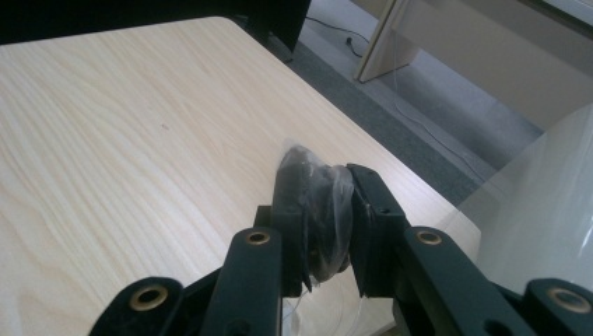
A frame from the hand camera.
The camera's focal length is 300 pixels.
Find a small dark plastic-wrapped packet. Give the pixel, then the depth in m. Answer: x=315, y=210, 0.090 m
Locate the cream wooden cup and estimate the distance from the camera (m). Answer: No cream wooden cup visible
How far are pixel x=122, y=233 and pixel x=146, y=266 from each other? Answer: 0.035 m
